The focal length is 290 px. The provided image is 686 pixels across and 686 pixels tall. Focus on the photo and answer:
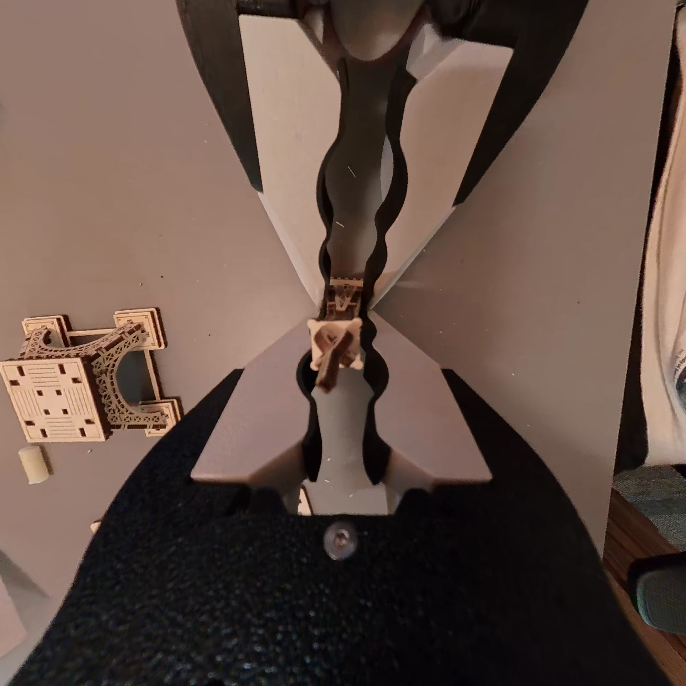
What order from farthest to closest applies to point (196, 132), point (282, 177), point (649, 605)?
1. point (649, 605)
2. point (196, 132)
3. point (282, 177)

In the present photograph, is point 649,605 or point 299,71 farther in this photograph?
point 649,605

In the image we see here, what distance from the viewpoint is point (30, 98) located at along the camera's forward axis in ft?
0.493

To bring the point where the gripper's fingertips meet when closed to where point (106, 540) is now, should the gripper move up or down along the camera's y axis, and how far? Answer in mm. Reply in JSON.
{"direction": "down", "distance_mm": 51}

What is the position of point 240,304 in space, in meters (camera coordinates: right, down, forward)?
(-0.062, -0.023, 0.172)

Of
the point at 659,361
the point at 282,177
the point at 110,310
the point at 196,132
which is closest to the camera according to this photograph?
the point at 282,177

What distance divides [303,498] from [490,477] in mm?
168

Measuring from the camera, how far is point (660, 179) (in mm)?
179

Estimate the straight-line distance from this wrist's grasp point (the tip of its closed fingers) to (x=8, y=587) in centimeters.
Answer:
35.9

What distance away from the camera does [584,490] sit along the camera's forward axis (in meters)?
0.192

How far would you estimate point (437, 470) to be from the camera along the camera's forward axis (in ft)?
0.214

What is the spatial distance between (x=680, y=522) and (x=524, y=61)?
1.655 m

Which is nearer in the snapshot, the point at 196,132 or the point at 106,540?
the point at 106,540

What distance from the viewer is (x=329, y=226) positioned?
0.106 meters

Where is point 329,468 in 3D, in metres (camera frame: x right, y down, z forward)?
(-0.009, 0.086, 0.197)

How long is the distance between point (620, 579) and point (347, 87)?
37.74 inches

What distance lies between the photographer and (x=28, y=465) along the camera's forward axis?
19.6 centimetres

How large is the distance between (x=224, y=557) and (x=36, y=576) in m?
0.331

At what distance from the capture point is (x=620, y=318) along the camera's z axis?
16.4 cm

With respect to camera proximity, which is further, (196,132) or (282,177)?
(196,132)

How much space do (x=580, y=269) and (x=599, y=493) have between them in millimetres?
150

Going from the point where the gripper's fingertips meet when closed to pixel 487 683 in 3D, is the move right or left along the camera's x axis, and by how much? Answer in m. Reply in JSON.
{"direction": "right", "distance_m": 0.018}

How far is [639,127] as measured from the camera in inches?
5.56

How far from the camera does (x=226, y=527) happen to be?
0.052 m

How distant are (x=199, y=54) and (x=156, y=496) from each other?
0.104 m

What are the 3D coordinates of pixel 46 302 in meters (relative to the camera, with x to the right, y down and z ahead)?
(-0.182, -0.025, 0.177)

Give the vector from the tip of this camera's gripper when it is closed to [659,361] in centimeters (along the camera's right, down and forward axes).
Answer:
(23.5, 2.8, 6.2)
